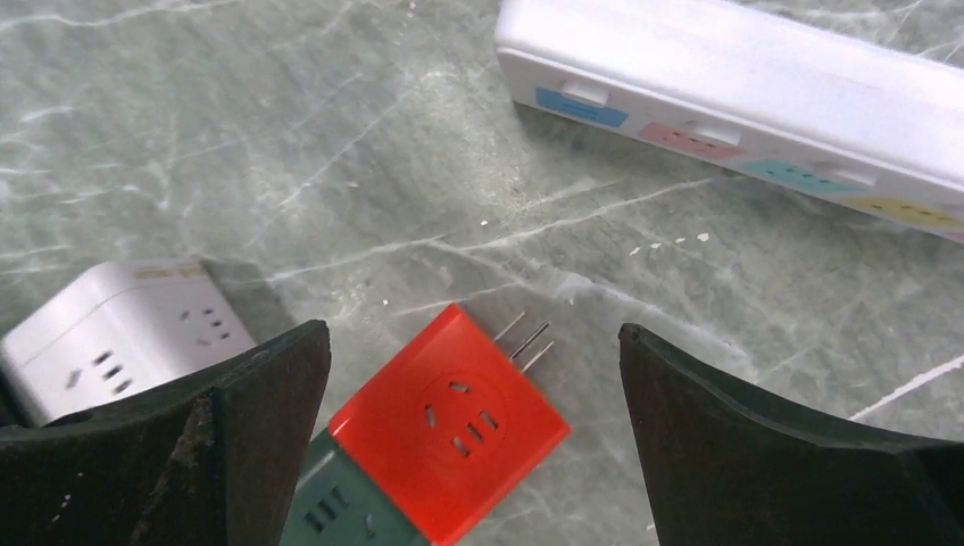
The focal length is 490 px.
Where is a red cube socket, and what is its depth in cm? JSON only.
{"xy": [447, 427], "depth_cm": 16.3}
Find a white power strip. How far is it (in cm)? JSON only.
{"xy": [814, 110], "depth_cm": 13.3}
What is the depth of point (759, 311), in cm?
21.2
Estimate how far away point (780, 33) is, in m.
0.132
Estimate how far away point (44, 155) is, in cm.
23.7
